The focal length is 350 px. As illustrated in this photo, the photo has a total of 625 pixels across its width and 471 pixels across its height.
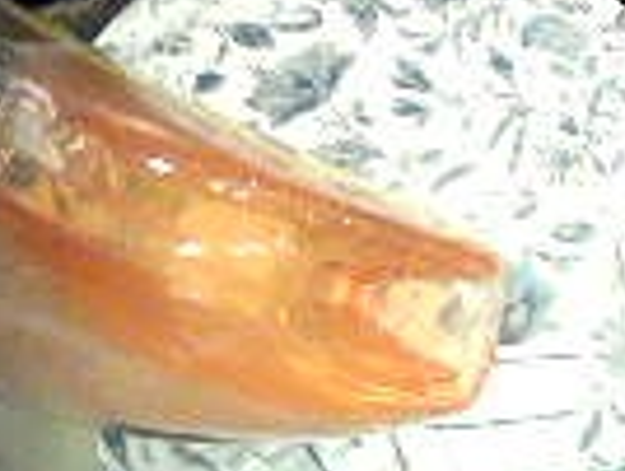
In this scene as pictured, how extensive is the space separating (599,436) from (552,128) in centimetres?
34.4

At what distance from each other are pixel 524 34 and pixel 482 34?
0.212ft

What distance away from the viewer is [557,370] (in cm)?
25.3

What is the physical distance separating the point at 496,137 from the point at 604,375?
27.7cm

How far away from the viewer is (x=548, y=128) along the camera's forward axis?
12.56 inches

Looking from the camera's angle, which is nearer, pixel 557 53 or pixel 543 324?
pixel 543 324

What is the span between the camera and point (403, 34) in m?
0.366

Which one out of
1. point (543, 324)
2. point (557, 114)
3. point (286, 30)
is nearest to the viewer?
point (543, 324)

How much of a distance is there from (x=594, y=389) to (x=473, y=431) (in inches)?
5.22

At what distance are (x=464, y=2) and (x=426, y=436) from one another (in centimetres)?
49.2

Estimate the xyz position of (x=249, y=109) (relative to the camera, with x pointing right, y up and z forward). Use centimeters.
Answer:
(-7.0, 12.3, 36.2)

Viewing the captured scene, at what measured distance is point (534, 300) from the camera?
287 millimetres

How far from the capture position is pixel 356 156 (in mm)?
339

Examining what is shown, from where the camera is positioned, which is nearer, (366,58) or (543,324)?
(543,324)

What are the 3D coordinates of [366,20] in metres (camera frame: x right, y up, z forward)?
(0.047, 0.253, 0.376)

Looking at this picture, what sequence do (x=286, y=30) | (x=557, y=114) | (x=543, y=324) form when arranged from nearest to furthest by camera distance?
(x=543, y=324)
(x=557, y=114)
(x=286, y=30)

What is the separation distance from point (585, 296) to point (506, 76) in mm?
270

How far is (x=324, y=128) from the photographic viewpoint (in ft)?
1.145

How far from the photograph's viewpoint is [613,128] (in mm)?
304

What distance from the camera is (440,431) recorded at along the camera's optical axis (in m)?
0.247

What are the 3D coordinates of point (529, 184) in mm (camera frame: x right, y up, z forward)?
(217, 49, 309)

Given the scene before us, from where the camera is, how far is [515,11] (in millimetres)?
362

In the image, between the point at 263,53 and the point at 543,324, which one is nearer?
the point at 543,324
